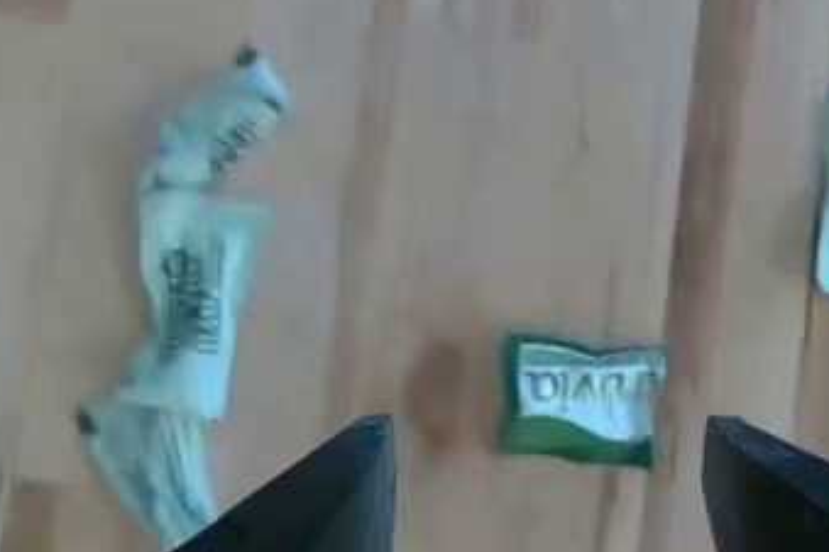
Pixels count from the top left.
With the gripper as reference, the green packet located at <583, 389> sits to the right.
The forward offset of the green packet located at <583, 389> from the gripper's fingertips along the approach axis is 109 millimetres.
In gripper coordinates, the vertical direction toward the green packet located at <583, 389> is down.
